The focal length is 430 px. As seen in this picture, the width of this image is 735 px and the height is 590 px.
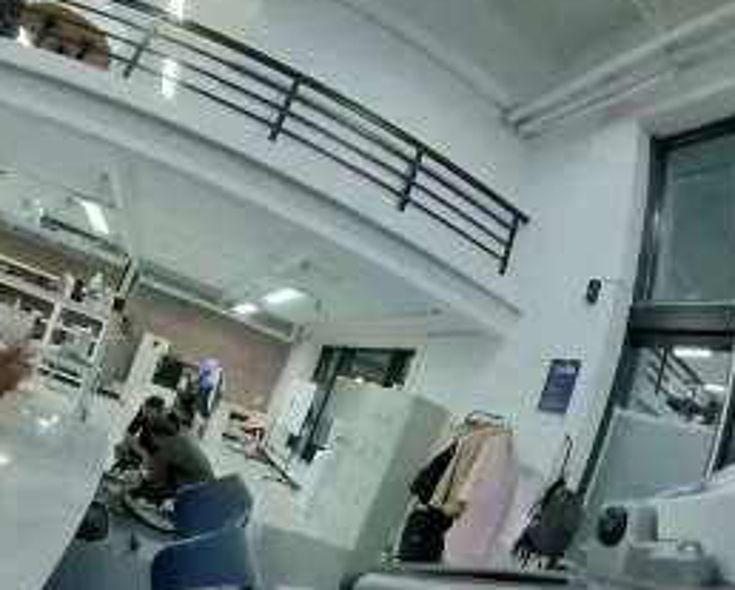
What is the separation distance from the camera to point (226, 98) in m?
3.325

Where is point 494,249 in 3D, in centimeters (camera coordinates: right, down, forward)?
(125.1, -46.1, 445.1)

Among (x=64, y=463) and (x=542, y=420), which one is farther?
(x=542, y=420)

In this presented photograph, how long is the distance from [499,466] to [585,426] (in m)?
0.710

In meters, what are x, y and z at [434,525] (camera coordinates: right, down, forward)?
(0.606, 1.786, 3.180)

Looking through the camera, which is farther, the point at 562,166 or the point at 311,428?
the point at 311,428

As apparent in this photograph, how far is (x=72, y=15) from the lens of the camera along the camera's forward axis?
2791 mm

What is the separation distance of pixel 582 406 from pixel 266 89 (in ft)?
11.447

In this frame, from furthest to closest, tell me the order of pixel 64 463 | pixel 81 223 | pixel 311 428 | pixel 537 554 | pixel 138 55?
pixel 311 428
pixel 81 223
pixel 138 55
pixel 537 554
pixel 64 463

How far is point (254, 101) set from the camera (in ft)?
11.280

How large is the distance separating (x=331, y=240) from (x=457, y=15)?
265.1cm

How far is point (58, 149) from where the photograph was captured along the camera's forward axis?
347.6 cm

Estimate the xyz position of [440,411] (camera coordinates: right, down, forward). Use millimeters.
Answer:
(750, 1136, 4289)

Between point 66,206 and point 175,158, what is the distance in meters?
2.219

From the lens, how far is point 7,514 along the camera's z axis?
457 mm

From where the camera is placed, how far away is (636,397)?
3.376 meters

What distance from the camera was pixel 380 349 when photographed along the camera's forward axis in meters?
5.760

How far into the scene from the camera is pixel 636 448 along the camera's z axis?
3032 mm

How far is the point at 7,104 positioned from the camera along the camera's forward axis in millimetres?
2359

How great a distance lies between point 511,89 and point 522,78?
17.7cm

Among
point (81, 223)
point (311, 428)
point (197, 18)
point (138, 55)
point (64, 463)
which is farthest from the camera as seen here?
point (311, 428)

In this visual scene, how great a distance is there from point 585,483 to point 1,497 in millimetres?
3651

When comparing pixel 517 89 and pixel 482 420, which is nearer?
pixel 482 420
